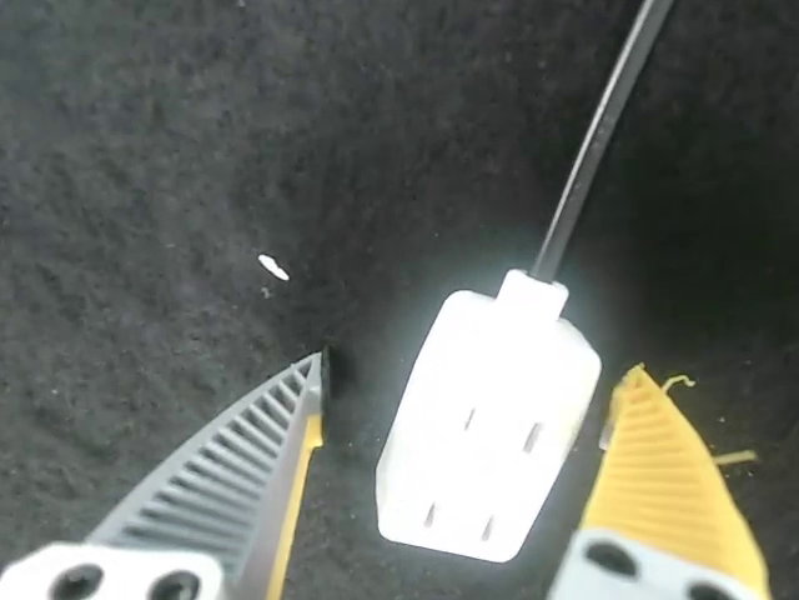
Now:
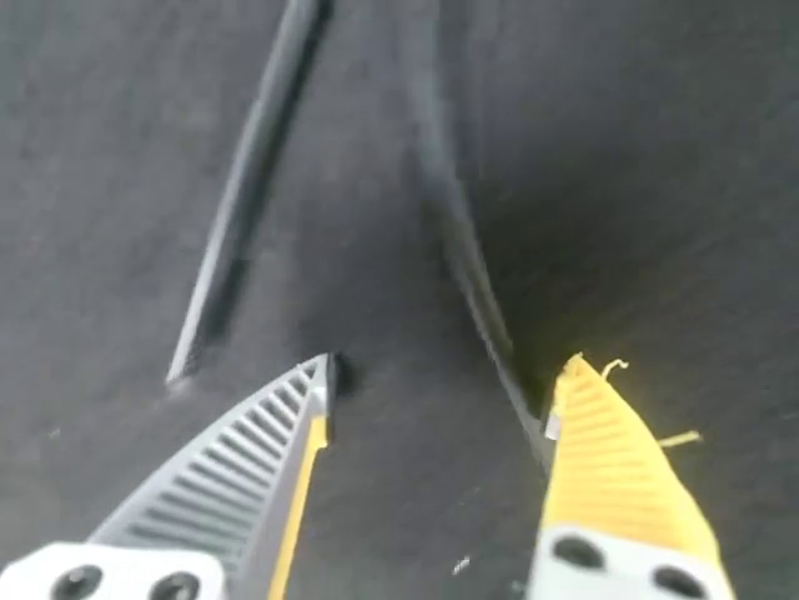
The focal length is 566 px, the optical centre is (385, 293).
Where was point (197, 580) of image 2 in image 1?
on the gripper
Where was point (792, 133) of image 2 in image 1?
out of view
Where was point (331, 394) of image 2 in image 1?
on the gripper
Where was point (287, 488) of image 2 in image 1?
on the gripper
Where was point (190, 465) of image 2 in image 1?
on the gripper
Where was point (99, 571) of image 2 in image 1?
on the gripper
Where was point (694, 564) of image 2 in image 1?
on the gripper
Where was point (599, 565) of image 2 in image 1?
on the gripper
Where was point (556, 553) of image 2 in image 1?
on the gripper
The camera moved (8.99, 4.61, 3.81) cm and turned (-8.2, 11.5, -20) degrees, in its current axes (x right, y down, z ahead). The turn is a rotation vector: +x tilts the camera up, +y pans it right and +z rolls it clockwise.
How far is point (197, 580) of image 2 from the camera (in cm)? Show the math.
Match in image 1: it moves with the camera, so can't triangulate
Estimated depth ≈ 7.1 cm
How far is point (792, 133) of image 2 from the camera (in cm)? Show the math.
Match in image 1: out of view, so can't triangulate
Estimated depth ≈ 10.4 cm
